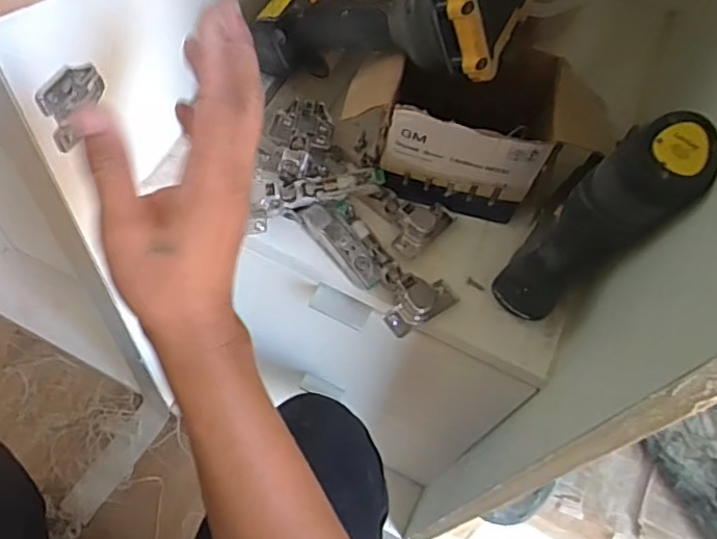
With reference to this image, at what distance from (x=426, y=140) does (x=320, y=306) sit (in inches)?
6.23

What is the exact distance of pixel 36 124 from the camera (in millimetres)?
369

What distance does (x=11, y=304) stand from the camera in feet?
3.009

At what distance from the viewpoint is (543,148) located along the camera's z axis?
45.6cm

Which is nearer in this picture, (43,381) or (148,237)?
(148,237)

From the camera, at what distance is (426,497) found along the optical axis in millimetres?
833

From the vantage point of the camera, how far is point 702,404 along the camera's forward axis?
11.16 inches

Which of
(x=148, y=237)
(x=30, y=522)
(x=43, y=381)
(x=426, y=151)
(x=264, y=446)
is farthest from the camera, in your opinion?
(x=43, y=381)

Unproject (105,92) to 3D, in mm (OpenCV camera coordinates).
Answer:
(-176, -124, 418)

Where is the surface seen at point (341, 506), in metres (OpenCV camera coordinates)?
(-0.017, 0.223, 0.585)

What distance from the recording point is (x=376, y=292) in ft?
1.631

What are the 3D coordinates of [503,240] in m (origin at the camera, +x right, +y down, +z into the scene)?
(0.120, -0.024, 0.529)

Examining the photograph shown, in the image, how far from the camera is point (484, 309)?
502 mm

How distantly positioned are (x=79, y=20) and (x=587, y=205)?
1.102 ft

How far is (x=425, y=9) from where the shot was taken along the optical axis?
1.401 feet

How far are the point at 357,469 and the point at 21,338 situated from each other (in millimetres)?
591

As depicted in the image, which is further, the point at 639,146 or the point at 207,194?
the point at 639,146

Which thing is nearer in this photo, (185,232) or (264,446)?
(185,232)

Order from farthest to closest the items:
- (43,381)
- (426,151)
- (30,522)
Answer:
1. (43,381)
2. (30,522)
3. (426,151)

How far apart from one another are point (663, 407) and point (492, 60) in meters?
0.257

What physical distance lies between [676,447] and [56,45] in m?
0.740

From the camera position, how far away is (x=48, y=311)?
0.919 m

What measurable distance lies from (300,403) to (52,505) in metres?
0.408
